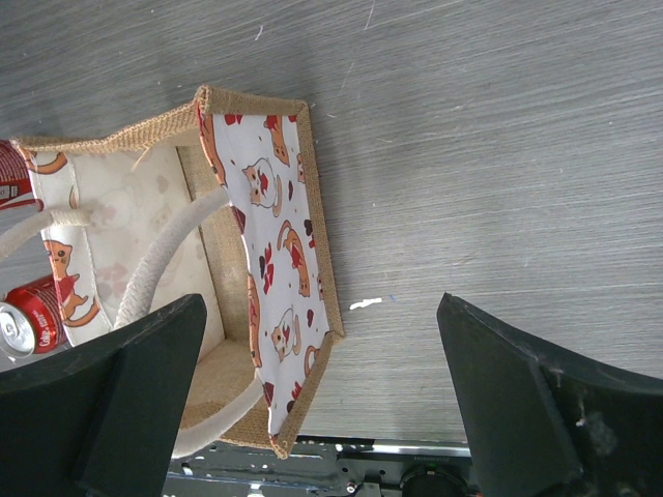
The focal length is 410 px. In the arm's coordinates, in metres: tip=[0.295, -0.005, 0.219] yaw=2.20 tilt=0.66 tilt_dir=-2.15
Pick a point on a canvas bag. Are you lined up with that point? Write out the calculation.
Canvas bag: at (254, 140)
Spot straight below the gripper: (390, 212)
Offset right in the picture ≈ -0.076 m
Offset up in the picture ≈ 0.059 m
Picture right, in the arm's axes = (cos(yaw), sin(yaw)) = (cos(2.20), sin(2.20)) = (-0.589, 0.808)
Picture up, in the arm's axes = (-sin(yaw), cos(yaw)) = (-0.808, -0.589)
Move = offset right · picture right + offset up · picture up = -0.076 · (-0.589, 0.808) + 0.059 · (-0.808, -0.589) = (-0.003, -0.096) m
Goal = tip + move = (0.295, -0.005) + (-0.003, -0.096) = (0.292, -0.101) m
Distance to move = √((-0.003)² + (-0.096)²) = 0.096 m
Lined up (within 0.02 m)? 0.096 ≥ 0.02, so no
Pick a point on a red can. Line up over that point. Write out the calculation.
Red can: at (31, 321)
Spot straight below the gripper: (390, 212)
Offset right in the picture ≈ -0.287 m
Offset up in the picture ≈ -0.087 m
Picture right, in the arm's axes = (cos(yaw), sin(yaw)) = (cos(2.20), sin(2.20)) = (-0.589, 0.808)
Picture up, in the arm's axes = (-sin(yaw), cos(yaw)) = (-0.808, -0.589)
Move = offset right · picture right + offset up · picture up = -0.287 · (-0.589, 0.808) + (-0.087) · (-0.808, -0.589) = (0.239, -0.181) m
Goal = tip + move = (0.295, -0.005) + (0.239, -0.181) = (0.534, -0.186) m
Distance to move = √(0.239² + (-0.181)²) = 0.300 m
Lined up before the move (within 0.02 m)? 0.300 ≥ 0.02, so no
